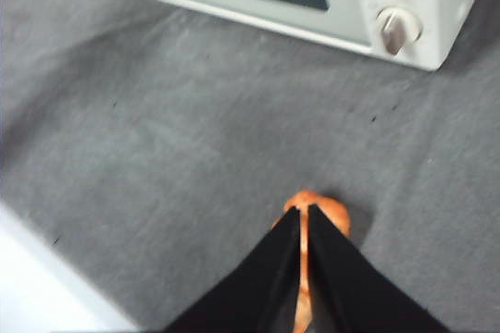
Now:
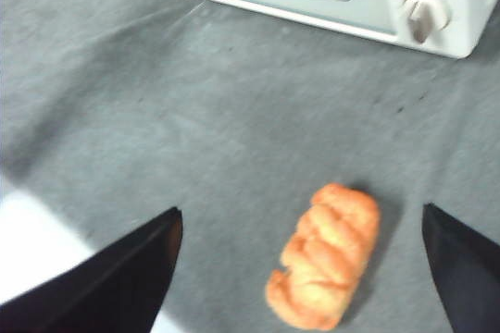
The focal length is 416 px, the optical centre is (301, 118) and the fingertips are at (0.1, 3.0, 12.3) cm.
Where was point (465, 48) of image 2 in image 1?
[435, 61]
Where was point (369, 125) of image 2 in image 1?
[343, 133]
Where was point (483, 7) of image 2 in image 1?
[453, 22]
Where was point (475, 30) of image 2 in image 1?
[445, 44]
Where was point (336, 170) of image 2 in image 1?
[309, 178]
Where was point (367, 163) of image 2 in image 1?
[339, 170]
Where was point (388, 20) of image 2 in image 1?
[362, 32]
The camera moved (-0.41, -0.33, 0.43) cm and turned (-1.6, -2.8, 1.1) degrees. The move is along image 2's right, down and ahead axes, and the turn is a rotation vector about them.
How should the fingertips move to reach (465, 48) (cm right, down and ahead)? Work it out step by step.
In image 1: (435, 61)
Lens distortion: small
Without the rotation = (435, 61) rotated by (1.6, 2.8, -1.1) degrees = (457, 45)
Disparity in x = 457 − 465 = -8 px, too small to triangulate
Depth by eye ≈ 33.3 cm
Right of the camera = (x − centre x) × depth / focal length = (465 − 301) × 33.3 / 416 = 13.1 cm
Down from the camera = (y − centre y) × depth / focal length = (48 − 118) × 33.3 / 416 = -5.6 cm
Offset = (right, down, depth) − fingertips = (13.1, -5.6, 33.3) − (0.1, 3.0, 12.3) = (13.0, -8.6, 21.0) cm
If I closed now, would that point be between the fingertips? no
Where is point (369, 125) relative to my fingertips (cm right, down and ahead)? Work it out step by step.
In image 1: (343, 133)
Lens distortion: small
Without the rotation = (343, 133) rotated by (1.6, 2.8, -1.1) degrees = (364, 120)
Disparity in x = 364 − 369 = -5 px, too small to triangulate
Depth by eye ≈ 37.6 cm
Right of the camera = (x − centre x) × depth / focal length = (369 − 301) × 37.6 / 416 = 6.1 cm
Down from the camera = (y − centre y) × depth / focal length = (125 − 118) × 37.6 / 416 = 0.6 cm
Offset = (right, down, depth) − fingertips = (6.1, 0.6, 37.6) − (0.1, 3.0, 12.3) = (6.0, -2.4, 25.3) cm
If I closed now, would that point be between the fingertips? no
